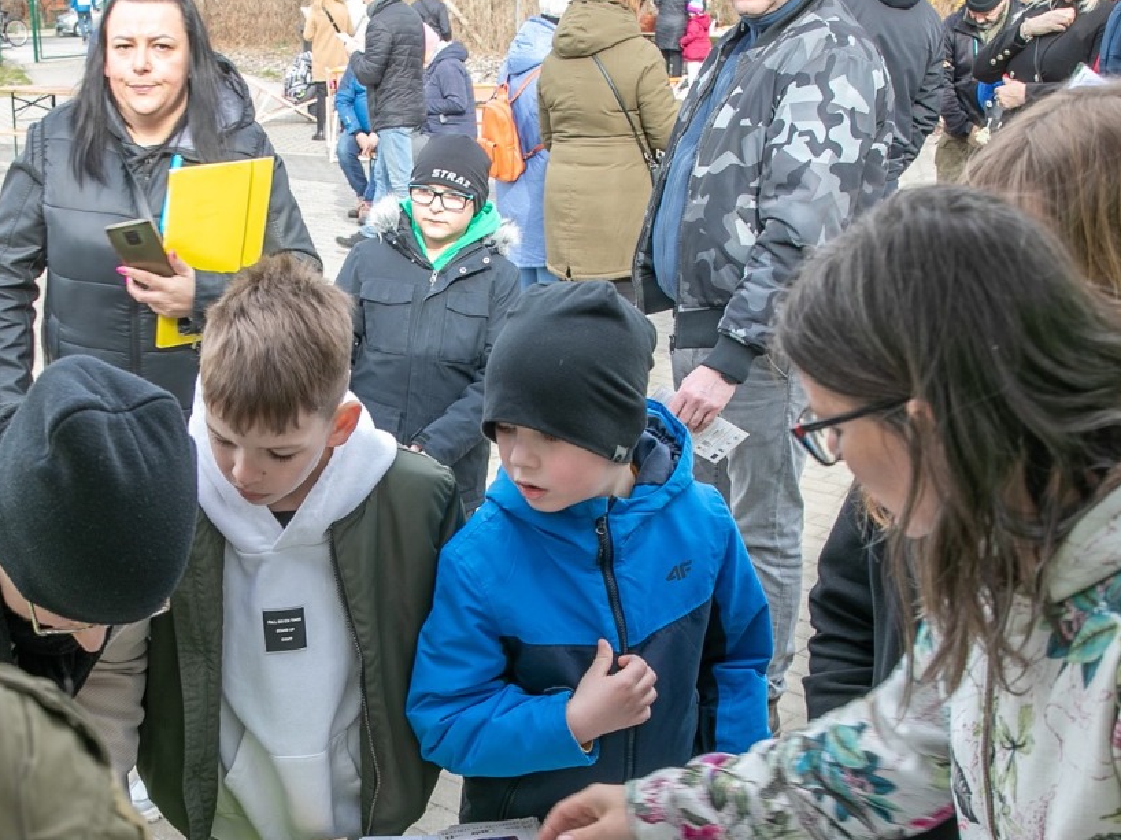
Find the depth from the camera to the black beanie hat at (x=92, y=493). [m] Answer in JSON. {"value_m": 1.413}
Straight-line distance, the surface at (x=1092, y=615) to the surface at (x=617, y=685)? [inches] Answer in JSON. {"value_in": 25.5}
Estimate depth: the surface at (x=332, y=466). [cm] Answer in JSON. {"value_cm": 189.7}
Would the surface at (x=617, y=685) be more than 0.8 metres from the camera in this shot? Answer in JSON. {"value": true}
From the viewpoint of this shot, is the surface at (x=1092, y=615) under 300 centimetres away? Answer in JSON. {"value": true}
